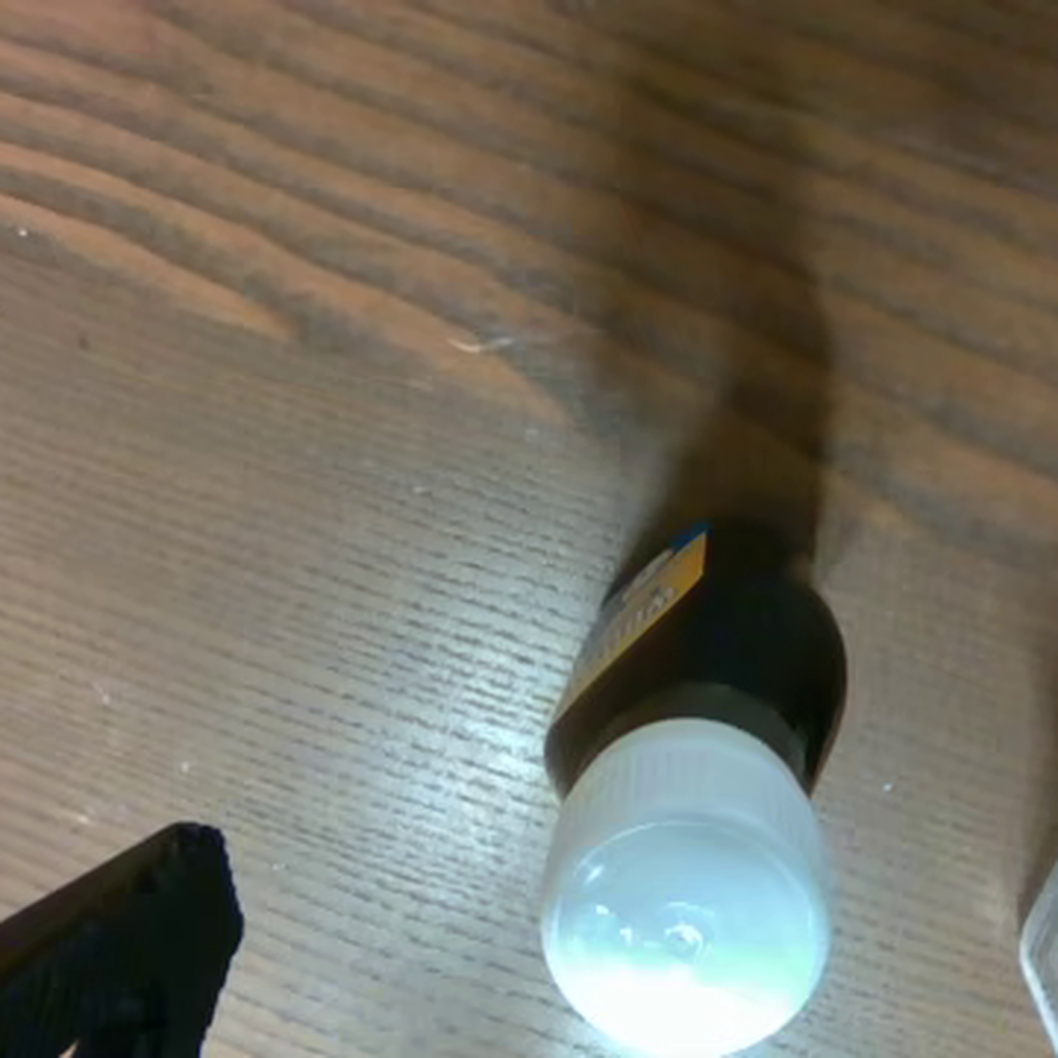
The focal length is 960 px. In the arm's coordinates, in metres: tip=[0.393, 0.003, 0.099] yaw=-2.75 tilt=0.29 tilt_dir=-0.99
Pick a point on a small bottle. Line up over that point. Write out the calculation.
Small bottle: at (700, 703)
Going straight down, the gripper lands at: (617, 868)
Offset right in the image ≈ 0.009 m
Offset up in the image ≈ 0.010 m
Image right, in the arm's axes = (cos(yaw), sin(yaw)) = (cos(-2.75), sin(-2.75)) = (-0.924, -0.382)
Image up, in the arm's axes = (-sin(yaw), cos(yaw)) = (0.382, -0.924)
Move = offset right × image right + offset up × image up = 0.009 × (-0.924, -0.382) + 0.010 × (0.382, -0.924) = (-0.004, -0.013) m
Goal = tip + move = (0.393, 0.003) + (-0.004, -0.013) = (0.389, -0.010) m
Length of the move = √((-0.004)² + (-0.013)²) = 0.014 m
Lined up already (within 0.02 m)? 0.014 < 0.02, so yes
